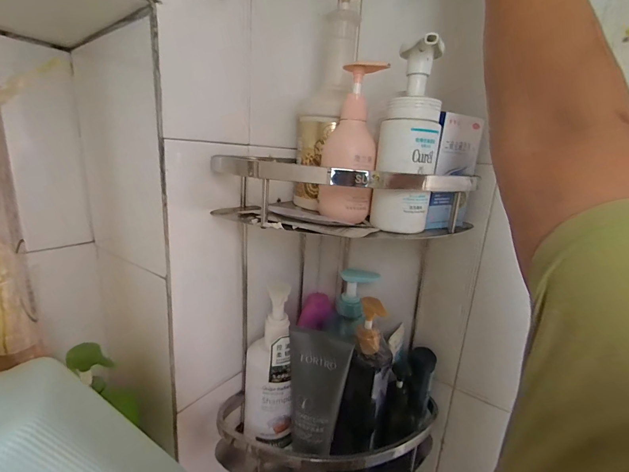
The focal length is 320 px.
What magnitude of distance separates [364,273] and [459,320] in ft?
0.451

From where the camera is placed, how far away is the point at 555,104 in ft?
0.661

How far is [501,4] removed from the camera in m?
0.237

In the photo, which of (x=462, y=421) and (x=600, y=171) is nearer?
(x=600, y=171)

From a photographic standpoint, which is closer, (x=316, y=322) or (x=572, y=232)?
(x=572, y=232)

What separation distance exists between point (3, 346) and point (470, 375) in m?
0.471

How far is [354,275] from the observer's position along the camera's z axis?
1.441 ft

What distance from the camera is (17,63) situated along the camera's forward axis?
0.347m

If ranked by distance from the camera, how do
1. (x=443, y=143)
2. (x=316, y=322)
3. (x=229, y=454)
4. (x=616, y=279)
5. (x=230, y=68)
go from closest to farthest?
(x=616, y=279)
(x=443, y=143)
(x=230, y=68)
(x=229, y=454)
(x=316, y=322)

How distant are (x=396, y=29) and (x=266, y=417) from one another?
50.8 cm

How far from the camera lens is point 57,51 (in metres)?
0.368

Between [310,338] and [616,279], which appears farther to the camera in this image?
[310,338]

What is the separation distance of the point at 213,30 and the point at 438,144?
0.846ft

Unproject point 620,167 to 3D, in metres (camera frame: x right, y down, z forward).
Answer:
(0.171, -0.038, 0.178)

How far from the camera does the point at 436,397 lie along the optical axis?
45.2 cm

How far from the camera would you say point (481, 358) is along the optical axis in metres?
0.410

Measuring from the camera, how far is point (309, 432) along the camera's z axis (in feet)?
1.182

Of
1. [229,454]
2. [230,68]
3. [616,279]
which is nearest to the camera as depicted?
[616,279]

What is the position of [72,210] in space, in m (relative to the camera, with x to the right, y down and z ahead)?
(-0.312, -0.033, 0.412)

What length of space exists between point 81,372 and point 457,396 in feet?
1.496

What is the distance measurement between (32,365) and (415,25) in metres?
0.472

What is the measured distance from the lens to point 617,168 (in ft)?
0.584

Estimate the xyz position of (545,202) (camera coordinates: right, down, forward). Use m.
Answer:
(0.142, -0.021, 0.196)
